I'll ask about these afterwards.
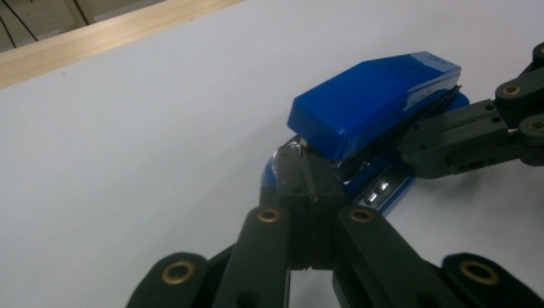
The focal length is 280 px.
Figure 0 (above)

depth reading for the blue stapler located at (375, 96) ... 9.6 centimetres
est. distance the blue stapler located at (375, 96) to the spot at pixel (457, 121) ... 4.5 centimetres
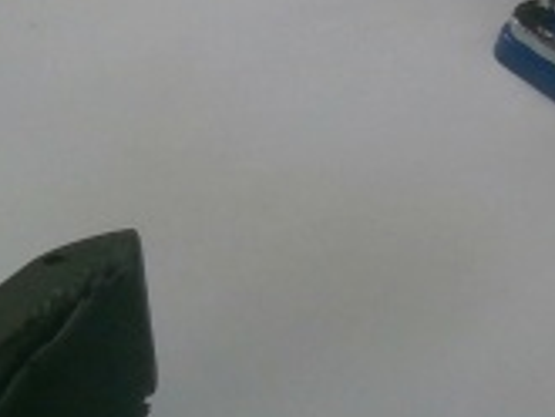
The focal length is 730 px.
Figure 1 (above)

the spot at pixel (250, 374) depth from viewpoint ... 17.8 centimetres
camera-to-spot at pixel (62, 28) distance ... 31.8 centimetres
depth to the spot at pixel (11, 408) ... 6.8 centimetres
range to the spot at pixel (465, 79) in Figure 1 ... 26.1 centimetres
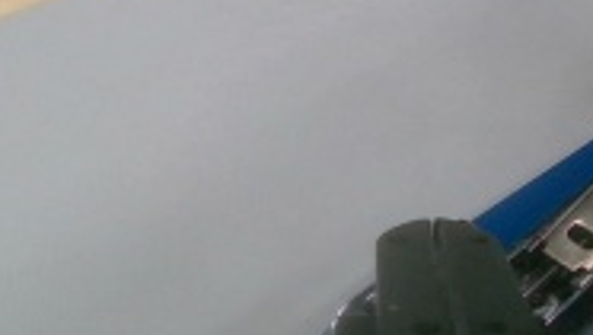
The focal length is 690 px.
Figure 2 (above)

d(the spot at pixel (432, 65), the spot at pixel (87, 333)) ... 12.4 centimetres
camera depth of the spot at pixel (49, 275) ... 15.9 centimetres
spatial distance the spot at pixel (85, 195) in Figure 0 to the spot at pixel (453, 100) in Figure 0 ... 20.5 centimetres
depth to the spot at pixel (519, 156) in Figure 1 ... 22.5 centimetres
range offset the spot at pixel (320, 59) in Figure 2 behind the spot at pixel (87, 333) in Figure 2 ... 6.7 centimetres
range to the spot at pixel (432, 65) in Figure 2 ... 20.9 centimetres
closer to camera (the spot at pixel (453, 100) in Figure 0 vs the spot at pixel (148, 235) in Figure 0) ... the spot at pixel (148, 235) in Figure 0
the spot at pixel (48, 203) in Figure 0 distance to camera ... 13.4 centimetres
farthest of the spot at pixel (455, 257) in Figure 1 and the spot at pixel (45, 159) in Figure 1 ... the spot at pixel (45, 159) in Figure 1
